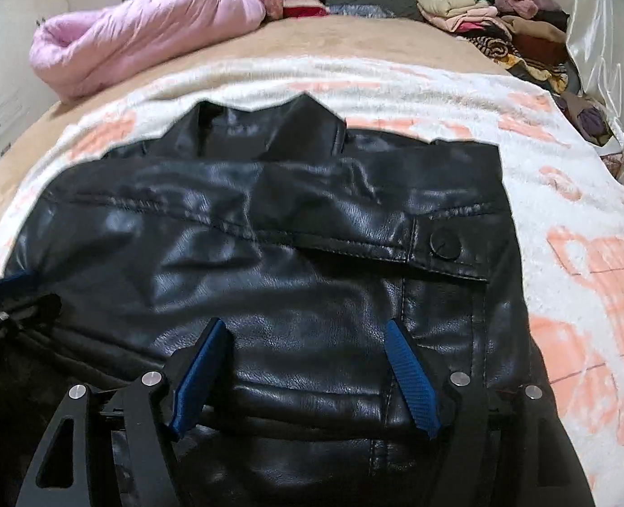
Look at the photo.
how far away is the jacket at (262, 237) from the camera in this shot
5.8 in or so.
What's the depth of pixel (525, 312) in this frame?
Roughly 4.5 in.
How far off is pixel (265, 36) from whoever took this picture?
It's roughly 27.2 in from the lens.
